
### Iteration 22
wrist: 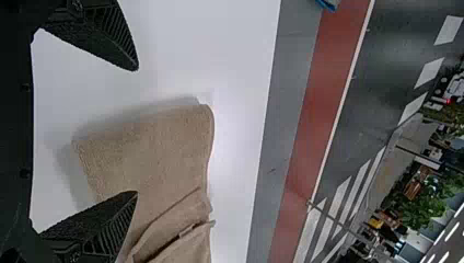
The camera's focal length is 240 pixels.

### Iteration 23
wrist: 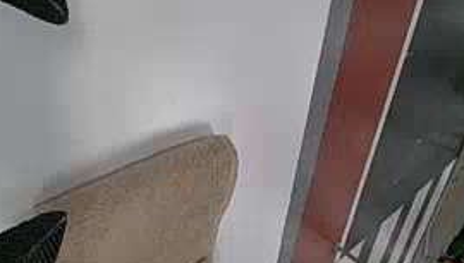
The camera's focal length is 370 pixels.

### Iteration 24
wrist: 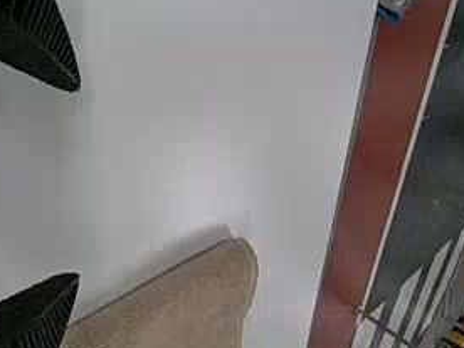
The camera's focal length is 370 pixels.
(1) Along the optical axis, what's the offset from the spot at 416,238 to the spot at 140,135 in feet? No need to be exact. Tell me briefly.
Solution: Estimated -11 ft.
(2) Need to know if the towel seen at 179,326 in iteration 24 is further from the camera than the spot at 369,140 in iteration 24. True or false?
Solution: false
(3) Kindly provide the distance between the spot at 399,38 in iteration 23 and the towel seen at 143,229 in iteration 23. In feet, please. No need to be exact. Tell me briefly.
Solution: I get 9 ft.
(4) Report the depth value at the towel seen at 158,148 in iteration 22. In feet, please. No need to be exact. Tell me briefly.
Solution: 1 ft, roughly.
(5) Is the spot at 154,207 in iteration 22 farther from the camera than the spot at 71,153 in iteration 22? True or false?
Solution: true
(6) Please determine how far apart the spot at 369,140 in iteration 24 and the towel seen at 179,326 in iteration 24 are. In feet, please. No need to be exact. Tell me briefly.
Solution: Just about 7 ft.
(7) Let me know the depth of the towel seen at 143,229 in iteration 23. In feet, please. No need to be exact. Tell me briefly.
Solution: 1 ft.
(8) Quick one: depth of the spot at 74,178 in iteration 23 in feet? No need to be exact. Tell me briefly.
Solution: Approximately 1 ft.
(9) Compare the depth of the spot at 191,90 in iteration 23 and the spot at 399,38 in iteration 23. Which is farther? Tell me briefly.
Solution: The spot at 399,38 in iteration 23 is farther.
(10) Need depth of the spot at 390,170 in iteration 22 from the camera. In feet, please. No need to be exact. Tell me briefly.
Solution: About 22 ft.
